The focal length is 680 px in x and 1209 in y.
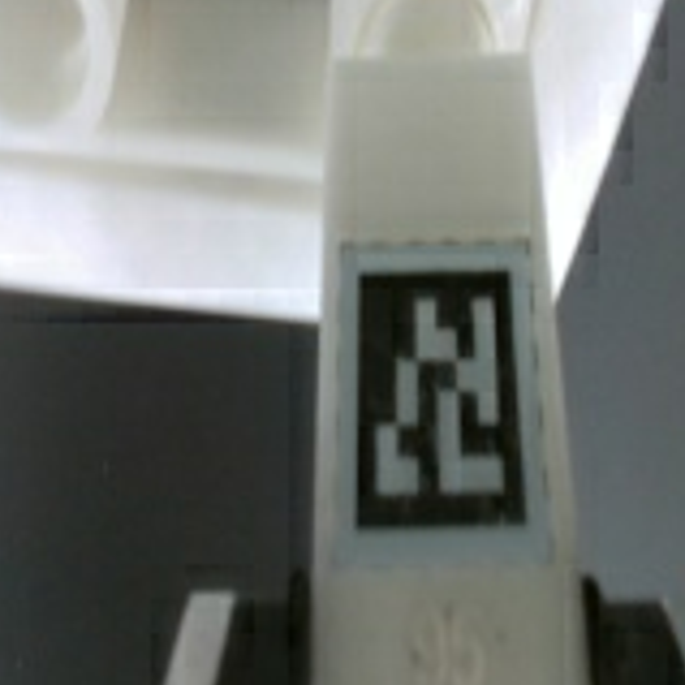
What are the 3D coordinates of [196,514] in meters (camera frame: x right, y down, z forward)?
(-0.052, 0.035, 0.252)

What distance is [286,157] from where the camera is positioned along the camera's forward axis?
0.128 m

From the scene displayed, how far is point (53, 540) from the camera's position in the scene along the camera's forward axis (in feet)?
0.853

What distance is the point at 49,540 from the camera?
0.852ft

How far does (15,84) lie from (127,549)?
15.8cm

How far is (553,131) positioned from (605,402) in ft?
0.373

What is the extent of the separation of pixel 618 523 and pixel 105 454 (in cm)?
18.7

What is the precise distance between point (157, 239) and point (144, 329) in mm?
67

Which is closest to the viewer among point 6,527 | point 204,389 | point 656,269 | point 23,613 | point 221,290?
point 221,290

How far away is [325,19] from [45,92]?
53 millimetres

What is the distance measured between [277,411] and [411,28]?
123 mm

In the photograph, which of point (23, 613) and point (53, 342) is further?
point (23, 613)

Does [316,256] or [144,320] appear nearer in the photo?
[316,256]

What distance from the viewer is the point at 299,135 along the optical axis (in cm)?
13.0

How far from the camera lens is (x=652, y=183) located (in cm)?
17.1

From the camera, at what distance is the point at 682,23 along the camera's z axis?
0.147 m

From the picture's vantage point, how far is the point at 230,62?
5.28 inches

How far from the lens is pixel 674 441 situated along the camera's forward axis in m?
0.231

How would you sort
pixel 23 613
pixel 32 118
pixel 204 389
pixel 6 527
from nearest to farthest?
pixel 32 118 < pixel 204 389 < pixel 6 527 < pixel 23 613

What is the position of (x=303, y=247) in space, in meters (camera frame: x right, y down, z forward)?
(-0.008, -0.011, 0.138)

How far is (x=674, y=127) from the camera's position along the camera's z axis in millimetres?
162

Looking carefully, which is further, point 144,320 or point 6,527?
point 6,527

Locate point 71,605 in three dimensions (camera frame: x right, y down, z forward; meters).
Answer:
(-0.108, 0.059, 0.286)
